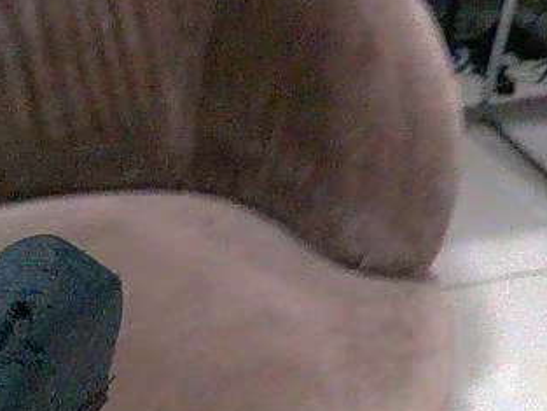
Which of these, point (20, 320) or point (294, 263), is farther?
point (294, 263)

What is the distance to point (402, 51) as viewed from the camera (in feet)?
2.213

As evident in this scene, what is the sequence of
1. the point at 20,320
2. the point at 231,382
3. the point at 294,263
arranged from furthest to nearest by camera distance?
1. the point at 294,263
2. the point at 231,382
3. the point at 20,320

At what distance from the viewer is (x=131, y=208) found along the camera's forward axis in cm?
81.9

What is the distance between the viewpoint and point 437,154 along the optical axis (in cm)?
67.3

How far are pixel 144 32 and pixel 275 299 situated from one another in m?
0.334

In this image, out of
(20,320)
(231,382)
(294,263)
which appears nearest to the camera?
(20,320)

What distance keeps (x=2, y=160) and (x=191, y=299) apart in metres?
0.299

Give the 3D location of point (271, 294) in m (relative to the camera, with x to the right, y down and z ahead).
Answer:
(-0.002, 0.088, 0.696)

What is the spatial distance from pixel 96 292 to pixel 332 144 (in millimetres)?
625

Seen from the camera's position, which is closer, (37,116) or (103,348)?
(103,348)

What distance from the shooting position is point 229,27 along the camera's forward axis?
0.771 m

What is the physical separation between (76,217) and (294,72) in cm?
29.5

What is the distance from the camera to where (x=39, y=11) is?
77.4 centimetres

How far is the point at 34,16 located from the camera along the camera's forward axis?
77.4 centimetres

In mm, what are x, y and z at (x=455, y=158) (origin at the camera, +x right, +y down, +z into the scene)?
(176, -46, 682)

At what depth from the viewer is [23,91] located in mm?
788

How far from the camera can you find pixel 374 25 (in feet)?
2.247

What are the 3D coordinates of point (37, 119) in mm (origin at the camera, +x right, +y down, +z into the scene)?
(-264, -96, 802)

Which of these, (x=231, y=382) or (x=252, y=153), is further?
(x=252, y=153)

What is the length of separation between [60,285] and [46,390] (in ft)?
0.054

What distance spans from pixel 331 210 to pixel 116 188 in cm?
27.7

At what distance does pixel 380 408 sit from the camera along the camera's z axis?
60.5 centimetres
